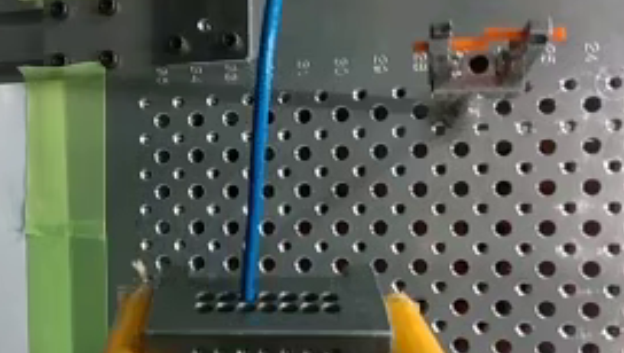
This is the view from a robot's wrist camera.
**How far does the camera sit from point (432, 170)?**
Its depth is about 36.0 cm.

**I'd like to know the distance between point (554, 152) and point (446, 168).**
5.1 cm or so.

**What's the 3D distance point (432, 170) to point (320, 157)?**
Looks like 5.8 cm.

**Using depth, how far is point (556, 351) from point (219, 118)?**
Somewhere around 21.1 cm.

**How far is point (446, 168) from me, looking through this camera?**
35.9 cm from the camera.

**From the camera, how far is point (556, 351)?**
Around 34.9 cm.

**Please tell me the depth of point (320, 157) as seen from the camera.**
36.9 cm.

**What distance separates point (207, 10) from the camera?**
Estimated at 37.6 cm.

